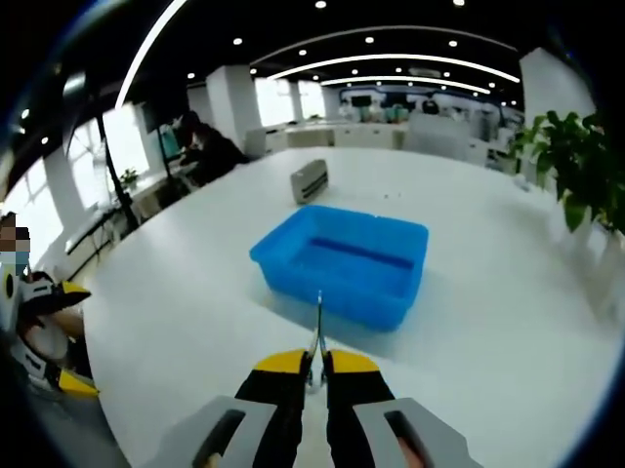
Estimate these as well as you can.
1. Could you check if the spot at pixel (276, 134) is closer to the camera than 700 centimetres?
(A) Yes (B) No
(A) Yes
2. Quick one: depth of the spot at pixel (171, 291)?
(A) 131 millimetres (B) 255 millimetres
(B) 255 millimetres
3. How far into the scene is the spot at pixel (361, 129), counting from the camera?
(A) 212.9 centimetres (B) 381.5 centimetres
(A) 212.9 centimetres
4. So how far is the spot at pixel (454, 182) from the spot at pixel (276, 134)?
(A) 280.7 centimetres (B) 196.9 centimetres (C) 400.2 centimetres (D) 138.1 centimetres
(A) 280.7 centimetres
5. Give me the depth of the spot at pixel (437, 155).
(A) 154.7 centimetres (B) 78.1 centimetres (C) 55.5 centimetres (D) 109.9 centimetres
(D) 109.9 centimetres
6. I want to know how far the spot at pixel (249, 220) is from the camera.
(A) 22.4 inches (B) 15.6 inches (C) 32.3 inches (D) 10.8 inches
(B) 15.6 inches
